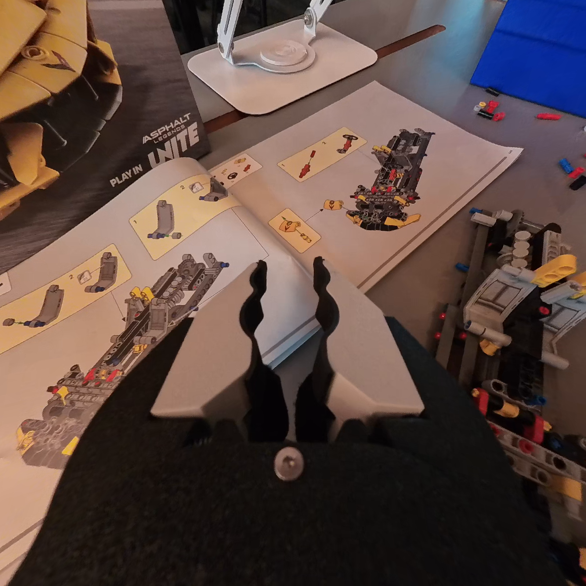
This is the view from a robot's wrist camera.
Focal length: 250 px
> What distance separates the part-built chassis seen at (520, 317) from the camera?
15.0 centimeters
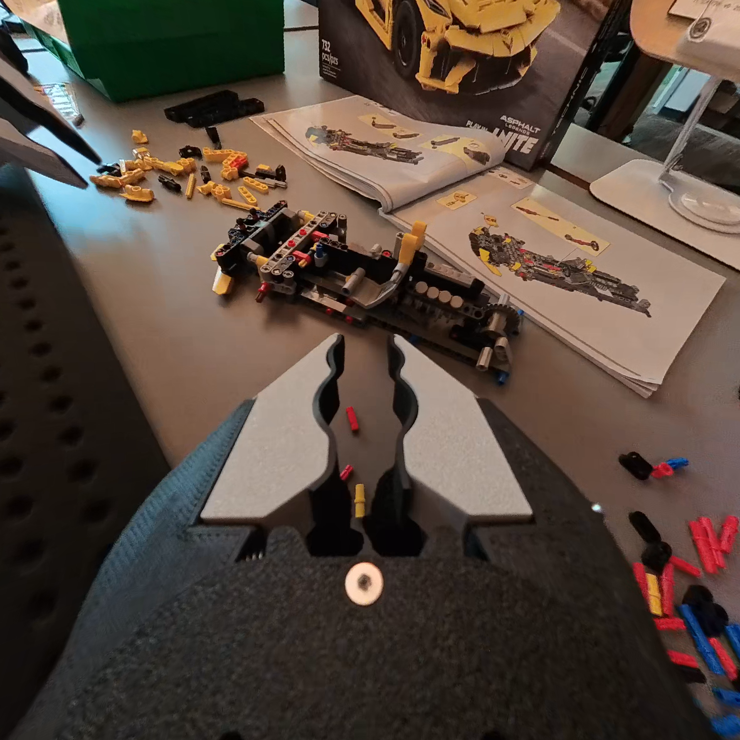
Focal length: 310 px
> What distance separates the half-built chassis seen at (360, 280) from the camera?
22.3 centimeters
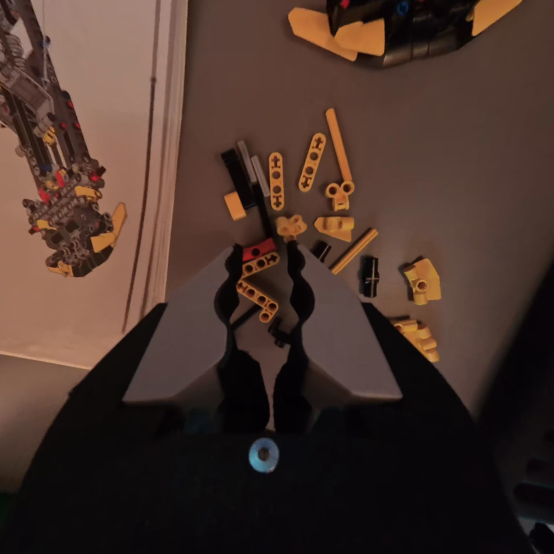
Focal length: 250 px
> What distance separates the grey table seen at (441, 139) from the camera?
14.6 centimeters
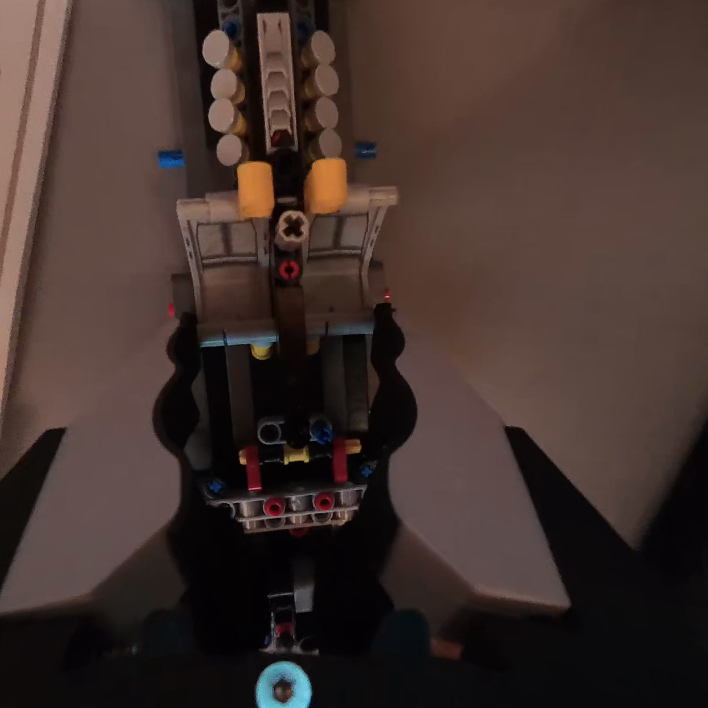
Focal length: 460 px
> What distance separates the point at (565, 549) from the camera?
7.4 centimeters
